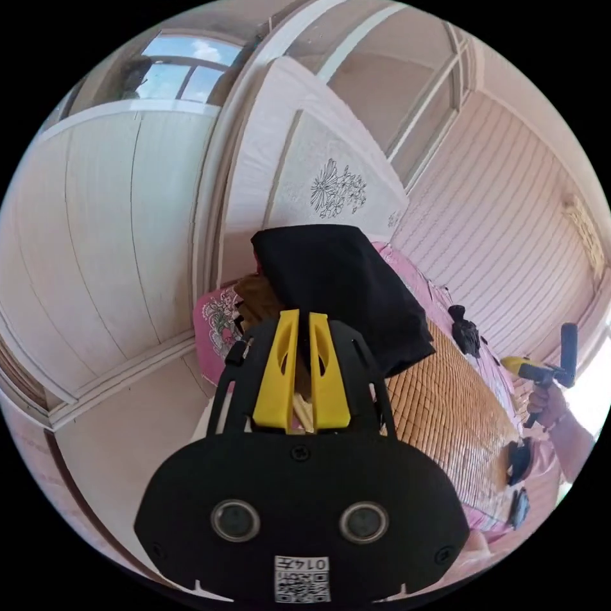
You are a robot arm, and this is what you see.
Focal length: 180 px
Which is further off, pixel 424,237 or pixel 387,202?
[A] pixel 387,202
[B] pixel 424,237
B

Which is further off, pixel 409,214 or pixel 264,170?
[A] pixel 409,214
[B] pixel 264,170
A

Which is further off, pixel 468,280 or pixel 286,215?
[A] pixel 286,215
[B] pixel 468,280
B

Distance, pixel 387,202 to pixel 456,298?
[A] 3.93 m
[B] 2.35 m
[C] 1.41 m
C

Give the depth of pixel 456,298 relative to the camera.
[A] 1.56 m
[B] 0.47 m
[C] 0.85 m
A

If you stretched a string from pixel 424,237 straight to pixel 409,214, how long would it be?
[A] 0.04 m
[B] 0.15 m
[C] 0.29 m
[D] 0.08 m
C

